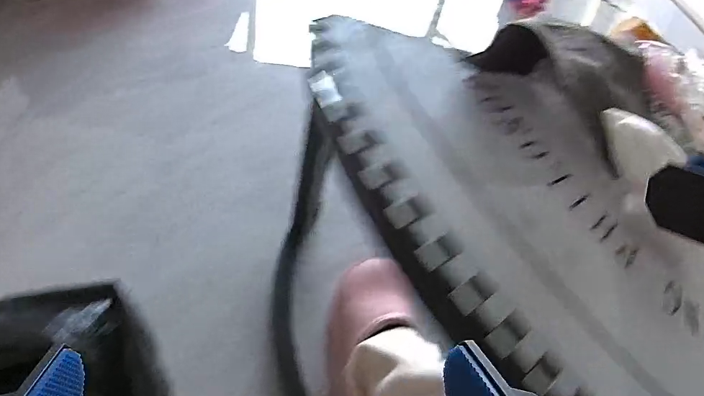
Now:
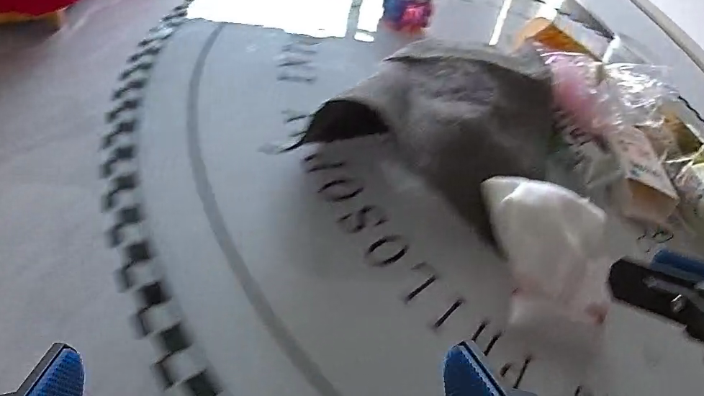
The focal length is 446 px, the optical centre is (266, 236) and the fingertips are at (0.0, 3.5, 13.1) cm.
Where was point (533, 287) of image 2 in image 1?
[639, 188]
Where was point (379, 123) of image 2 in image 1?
[541, 47]
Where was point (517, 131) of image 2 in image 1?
[624, 87]
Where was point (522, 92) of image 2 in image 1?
[626, 62]
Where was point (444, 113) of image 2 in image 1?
[577, 59]
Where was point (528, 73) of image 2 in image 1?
[628, 51]
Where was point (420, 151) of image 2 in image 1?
[566, 74]
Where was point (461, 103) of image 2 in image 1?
[585, 57]
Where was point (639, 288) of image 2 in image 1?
out of view
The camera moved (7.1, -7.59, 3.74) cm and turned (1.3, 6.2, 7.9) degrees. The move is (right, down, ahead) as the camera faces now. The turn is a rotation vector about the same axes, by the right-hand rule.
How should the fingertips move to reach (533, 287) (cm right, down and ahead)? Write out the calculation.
Same point in image 1: (639, 188)
Lens distortion: too large to triangulate
Depth by eye ≈ 19.1 cm
Right of the camera ≈ 13.2 cm
Down from the camera ≈ 2.5 cm
From the fingertips = (right, down, depth) − fingertips = (13.2, 2.5, 19.1) − (0.0, 3.5, 13.1) = (13.2, -1.0, 6.0) cm
Would closing now pinch that exact spot? no
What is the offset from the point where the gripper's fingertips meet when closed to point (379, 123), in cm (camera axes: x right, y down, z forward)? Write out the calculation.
Same point in image 1: (541, 47)
Lens distortion: too large to triangulate
Depth by eye ≈ 26.6 cm
Right of the camera ≈ 7.1 cm
Down from the camera ≈ -7.1 cm
From the fingertips = (right, down, depth) − fingertips = (7.1, -7.1, 26.6) − (0.0, 3.5, 13.1) = (7.1, -10.6, 13.5) cm
Would closing now pinch that exact spot? no
